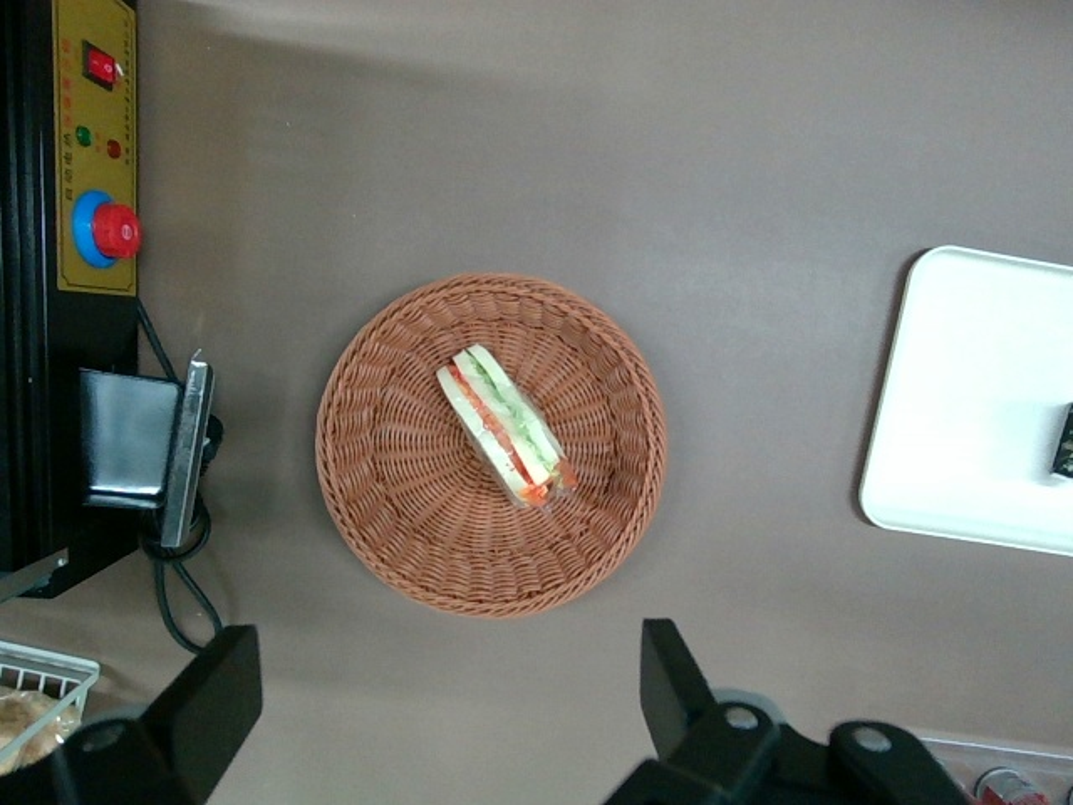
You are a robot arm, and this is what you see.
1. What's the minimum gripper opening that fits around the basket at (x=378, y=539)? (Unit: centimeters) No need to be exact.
Roughly 29 centimeters.
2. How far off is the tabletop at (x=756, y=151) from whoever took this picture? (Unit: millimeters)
570 millimeters.
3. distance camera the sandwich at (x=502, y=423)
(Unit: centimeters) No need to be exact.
That's 50 centimeters.
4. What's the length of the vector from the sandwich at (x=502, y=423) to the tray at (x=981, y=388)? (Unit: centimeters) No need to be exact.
Around 45 centimeters.
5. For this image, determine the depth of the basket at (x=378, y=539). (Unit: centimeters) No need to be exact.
The basket at (x=378, y=539) sits about 56 centimeters away.
